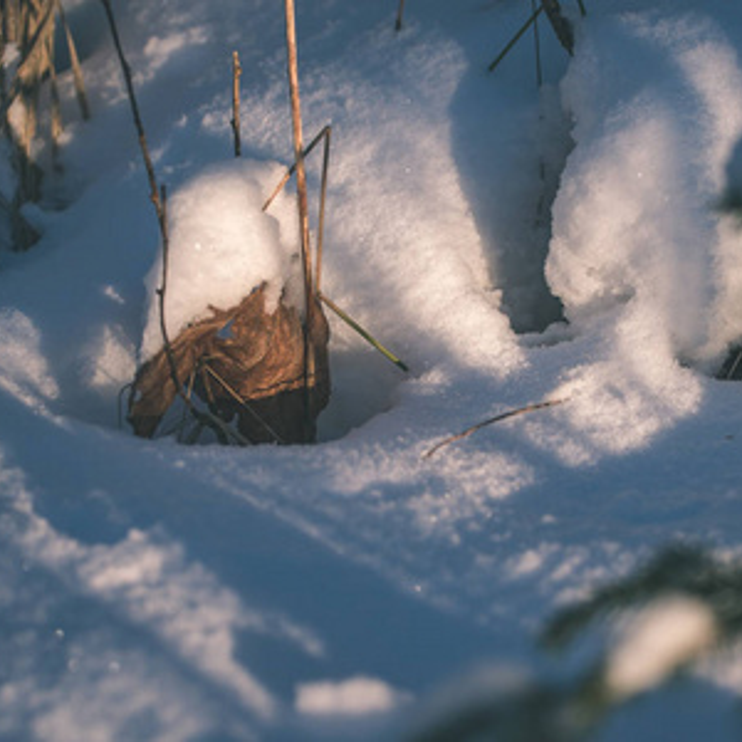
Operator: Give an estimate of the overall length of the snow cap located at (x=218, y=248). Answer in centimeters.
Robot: 12.0cm.
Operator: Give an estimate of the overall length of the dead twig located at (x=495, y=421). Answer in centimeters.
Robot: 7.6cm.
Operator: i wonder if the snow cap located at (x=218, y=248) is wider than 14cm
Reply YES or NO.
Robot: NO.
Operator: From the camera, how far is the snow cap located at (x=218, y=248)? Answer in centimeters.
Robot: 63.2cm.
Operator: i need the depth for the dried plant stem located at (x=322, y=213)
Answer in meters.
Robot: 0.671m.
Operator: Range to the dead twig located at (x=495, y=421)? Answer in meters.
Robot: 0.600m.
